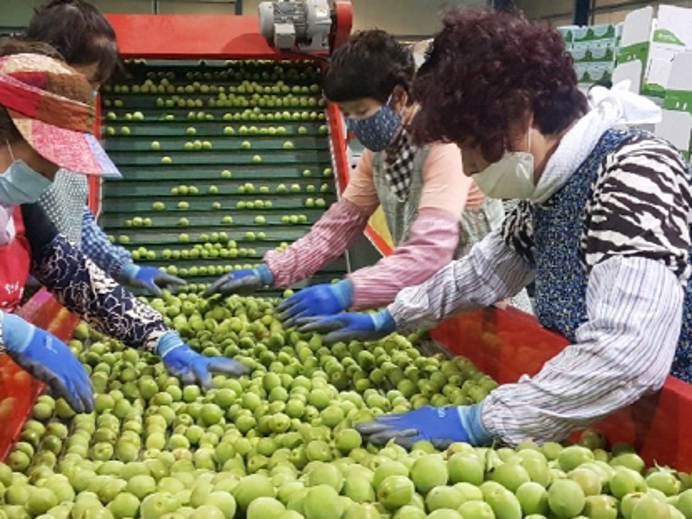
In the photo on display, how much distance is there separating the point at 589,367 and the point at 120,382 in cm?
145

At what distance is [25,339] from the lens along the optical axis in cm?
173

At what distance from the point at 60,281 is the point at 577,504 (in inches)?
65.8

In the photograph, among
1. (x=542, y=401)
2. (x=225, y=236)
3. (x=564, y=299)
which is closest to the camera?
(x=542, y=401)

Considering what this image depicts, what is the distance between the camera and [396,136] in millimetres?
2835

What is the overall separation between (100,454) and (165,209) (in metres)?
2.48

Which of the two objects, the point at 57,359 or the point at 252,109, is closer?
the point at 57,359

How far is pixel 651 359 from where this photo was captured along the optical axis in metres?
1.57

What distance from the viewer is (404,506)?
1.33 metres

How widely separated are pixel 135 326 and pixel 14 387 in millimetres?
480

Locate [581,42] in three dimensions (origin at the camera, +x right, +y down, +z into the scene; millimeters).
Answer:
(2216, -2050, 7432)

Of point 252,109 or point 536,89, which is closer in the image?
point 536,89

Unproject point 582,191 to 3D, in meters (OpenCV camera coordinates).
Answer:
(0.53, -0.15, 1.77)

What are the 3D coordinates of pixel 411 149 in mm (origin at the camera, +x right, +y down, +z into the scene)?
(238, -405, 2854)

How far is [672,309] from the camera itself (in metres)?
1.55

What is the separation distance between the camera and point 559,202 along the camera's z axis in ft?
6.13

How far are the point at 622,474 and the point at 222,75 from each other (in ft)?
13.1

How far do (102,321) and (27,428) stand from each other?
18.8 inches

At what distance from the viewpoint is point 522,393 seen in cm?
165

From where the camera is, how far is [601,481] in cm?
147

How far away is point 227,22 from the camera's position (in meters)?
4.61

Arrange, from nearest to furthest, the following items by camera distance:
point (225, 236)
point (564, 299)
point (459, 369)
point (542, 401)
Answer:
point (542, 401) < point (564, 299) < point (459, 369) < point (225, 236)

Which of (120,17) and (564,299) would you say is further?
(120,17)
